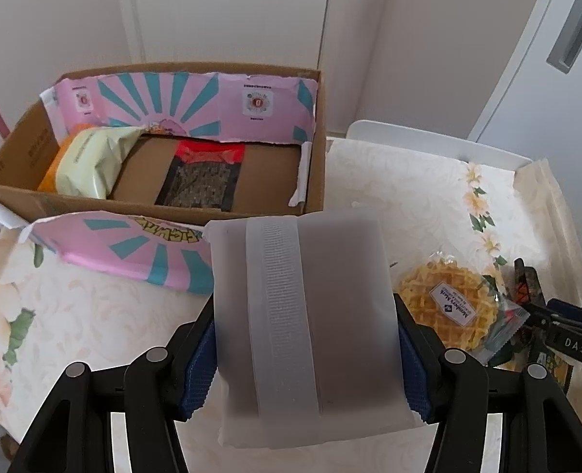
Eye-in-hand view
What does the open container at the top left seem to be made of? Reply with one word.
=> Cardboard
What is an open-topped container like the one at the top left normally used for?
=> Storing or shipping items
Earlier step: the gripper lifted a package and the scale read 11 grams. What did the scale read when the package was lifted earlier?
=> The scale read 11 grams.
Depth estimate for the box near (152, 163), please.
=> 287 mm
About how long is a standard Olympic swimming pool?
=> A standard Olympic swimming pool is 50 metres long.
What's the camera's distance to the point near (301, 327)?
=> 98 mm
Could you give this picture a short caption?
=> Gripper holding a pale package over a floral table
